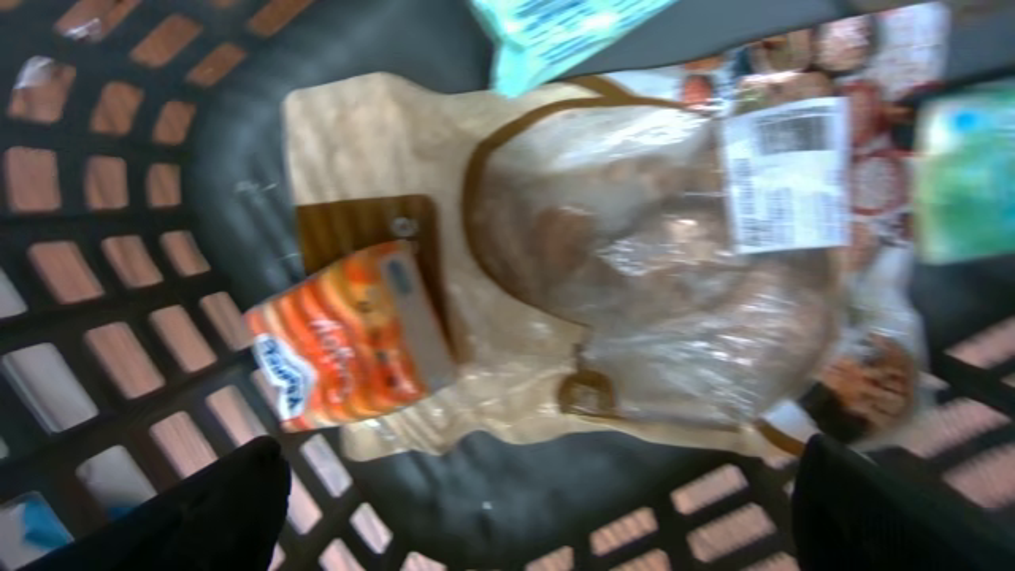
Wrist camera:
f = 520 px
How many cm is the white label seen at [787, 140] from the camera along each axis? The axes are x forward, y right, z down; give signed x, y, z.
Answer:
(16.9, 9.2, -4.9)
